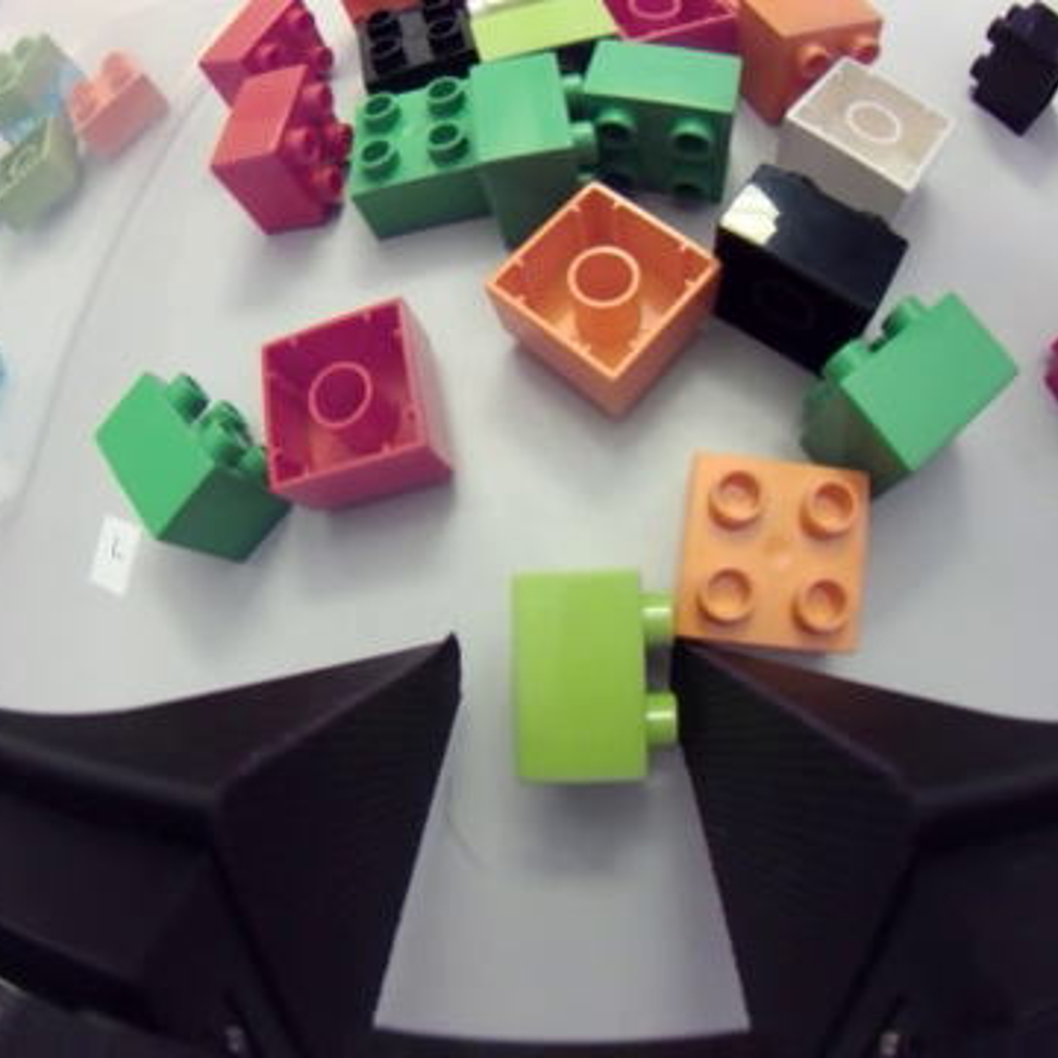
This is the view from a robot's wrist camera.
**Which way would a fan aimed from the lime-green plastic duplo brick at column 595, row 718 at the orange brick at column 771, row 583 push the air, right or left as seen by the camera?**
right

**To pass between the orange brick at column 771, row 583 and the lime-green plastic duplo brick at column 595, row 718 without going around either, which side of the lime-green plastic duplo brick at column 595, row 718 should the fingers skim past, left or right?**
right

